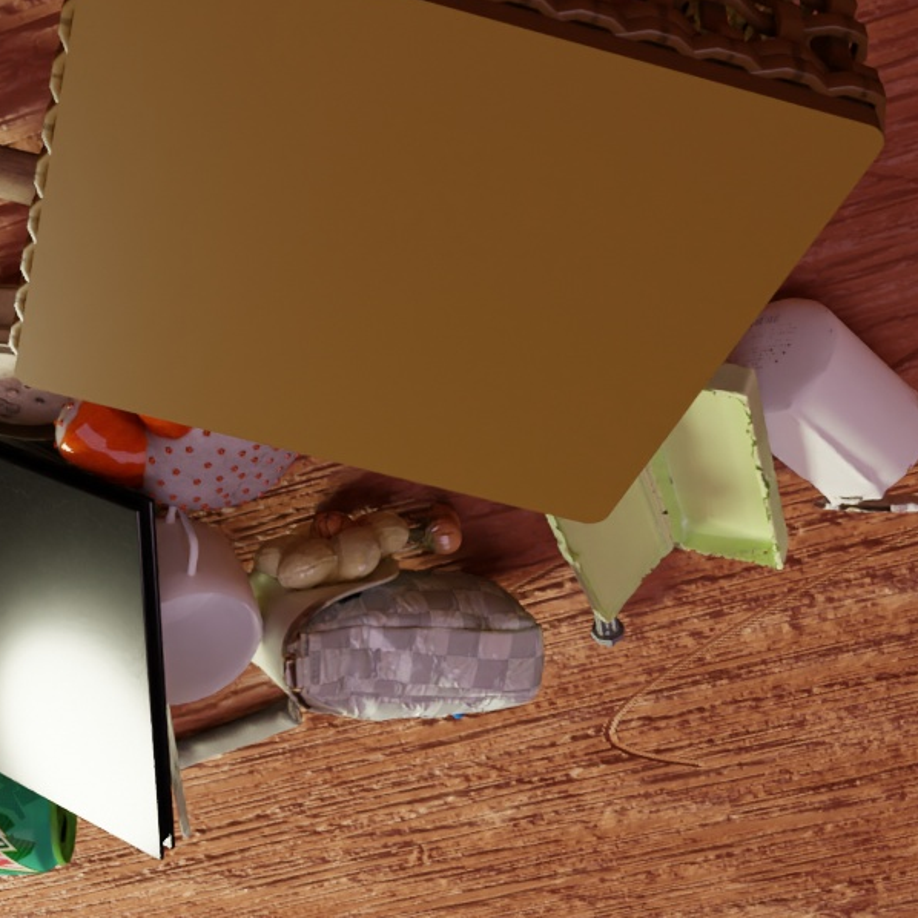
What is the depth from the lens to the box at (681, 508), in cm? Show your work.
Edges: (557, 546), (771, 451)
Real size parallel to the image plane: about 12.9 cm
Size in pixels = sqrt((771 - 557)^2 + (546 - 451)^2) = 234 px
Focal length: about 1410 px
Depth = focal length * real size / size in pixels = 1410 * 12.9 / 234 = 77.7 cm
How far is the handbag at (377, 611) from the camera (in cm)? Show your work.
Edges: (254, 655), (544, 655)
Real size parallel to the image plane: about 17.3 cm
Size in pixels = 544 - 254 = 290 px
Depth = focal length * real size / size in pixels = 1410 * 17.3 / 290 = 84.1 cm
